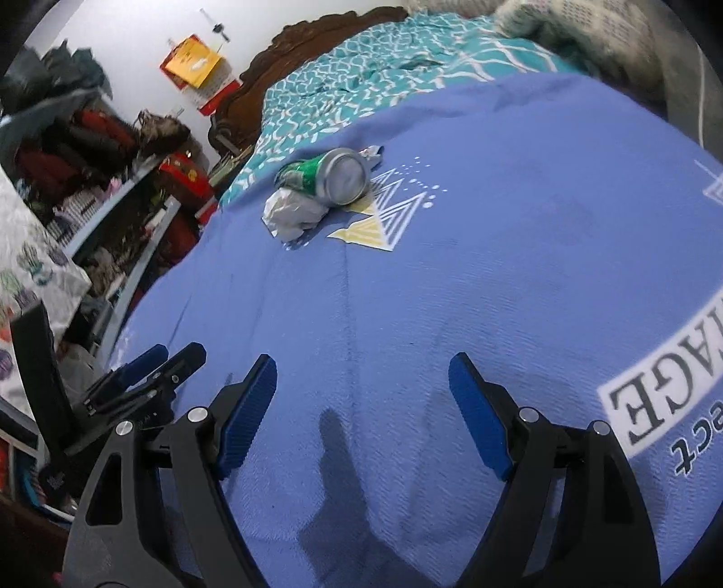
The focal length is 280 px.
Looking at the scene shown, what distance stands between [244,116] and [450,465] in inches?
88.35

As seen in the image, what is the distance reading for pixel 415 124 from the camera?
0.329 metres

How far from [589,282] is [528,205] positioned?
0.072 meters

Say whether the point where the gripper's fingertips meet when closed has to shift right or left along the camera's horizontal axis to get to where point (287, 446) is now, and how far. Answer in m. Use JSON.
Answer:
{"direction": "left", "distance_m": 0.043}

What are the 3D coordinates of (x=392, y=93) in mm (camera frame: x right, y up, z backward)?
(77, 490, -565)

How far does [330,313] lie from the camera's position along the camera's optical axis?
0.186 metres

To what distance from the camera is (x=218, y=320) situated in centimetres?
26.4

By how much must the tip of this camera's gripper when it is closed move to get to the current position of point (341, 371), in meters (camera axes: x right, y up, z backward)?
(-0.012, -0.009, -0.022)

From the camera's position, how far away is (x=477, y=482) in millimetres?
83

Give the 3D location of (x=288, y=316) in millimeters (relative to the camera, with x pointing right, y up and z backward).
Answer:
(-56, -21, -207)

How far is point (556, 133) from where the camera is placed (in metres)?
0.180

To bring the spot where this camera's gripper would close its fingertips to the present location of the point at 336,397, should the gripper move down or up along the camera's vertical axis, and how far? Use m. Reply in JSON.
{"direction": "down", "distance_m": 0.021}

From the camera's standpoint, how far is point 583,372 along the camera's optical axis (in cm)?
8.5

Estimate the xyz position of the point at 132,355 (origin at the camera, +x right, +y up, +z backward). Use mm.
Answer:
(-427, -122, -375)

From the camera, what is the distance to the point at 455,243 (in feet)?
0.553

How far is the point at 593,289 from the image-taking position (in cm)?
10.1

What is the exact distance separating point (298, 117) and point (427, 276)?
37.98 inches

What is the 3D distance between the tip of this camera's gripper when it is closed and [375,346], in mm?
23

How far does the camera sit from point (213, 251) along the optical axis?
417 mm

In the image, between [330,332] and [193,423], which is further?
[330,332]

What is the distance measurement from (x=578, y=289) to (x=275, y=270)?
0.814 ft

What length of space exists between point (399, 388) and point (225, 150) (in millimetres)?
2247

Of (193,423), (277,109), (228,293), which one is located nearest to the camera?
(193,423)

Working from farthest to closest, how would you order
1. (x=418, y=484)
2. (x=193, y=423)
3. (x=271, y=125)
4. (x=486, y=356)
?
(x=271, y=125) > (x=486, y=356) > (x=418, y=484) > (x=193, y=423)

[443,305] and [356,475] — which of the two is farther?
[443,305]

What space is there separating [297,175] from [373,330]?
164mm
